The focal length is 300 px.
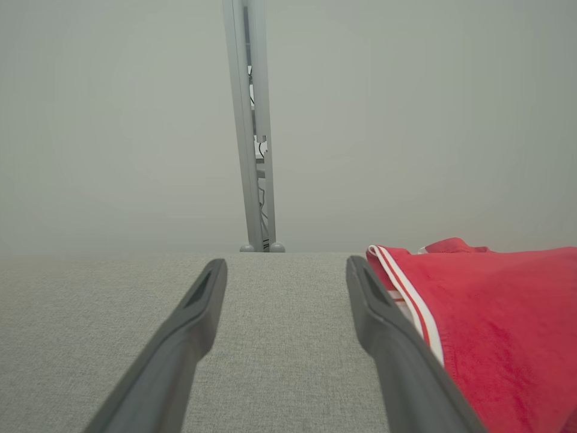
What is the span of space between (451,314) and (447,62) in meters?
0.517

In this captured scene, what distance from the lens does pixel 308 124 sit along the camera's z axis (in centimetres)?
61.7

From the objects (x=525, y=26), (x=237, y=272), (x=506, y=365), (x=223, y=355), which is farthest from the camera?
(x=525, y=26)

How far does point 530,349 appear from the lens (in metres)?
0.208

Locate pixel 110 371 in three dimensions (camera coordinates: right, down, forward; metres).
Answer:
(-0.146, 0.127, 0.237)

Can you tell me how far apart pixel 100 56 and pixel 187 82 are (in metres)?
0.183

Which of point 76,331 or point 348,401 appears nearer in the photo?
point 348,401

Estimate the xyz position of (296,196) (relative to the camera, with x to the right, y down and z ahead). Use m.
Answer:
(0.017, -0.044, 0.686)

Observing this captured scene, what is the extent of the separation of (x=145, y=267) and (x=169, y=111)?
36.3 centimetres

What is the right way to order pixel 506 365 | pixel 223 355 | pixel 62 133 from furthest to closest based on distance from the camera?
1. pixel 62 133
2. pixel 223 355
3. pixel 506 365

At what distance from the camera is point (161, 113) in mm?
618

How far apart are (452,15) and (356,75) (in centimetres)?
19.0

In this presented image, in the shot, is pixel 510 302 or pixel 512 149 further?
pixel 512 149

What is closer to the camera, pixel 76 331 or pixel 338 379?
pixel 338 379

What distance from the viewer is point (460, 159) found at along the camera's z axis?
2.039 ft

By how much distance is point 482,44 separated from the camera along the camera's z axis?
21.21 inches

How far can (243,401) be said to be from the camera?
0.703 feet

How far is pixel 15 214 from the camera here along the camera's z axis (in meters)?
0.733

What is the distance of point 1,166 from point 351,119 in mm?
827

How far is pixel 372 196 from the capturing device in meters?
0.670

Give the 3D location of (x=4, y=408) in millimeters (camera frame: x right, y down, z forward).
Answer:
(-214, 145, 207)

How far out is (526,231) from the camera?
2.214 ft

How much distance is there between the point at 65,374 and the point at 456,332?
1.016ft
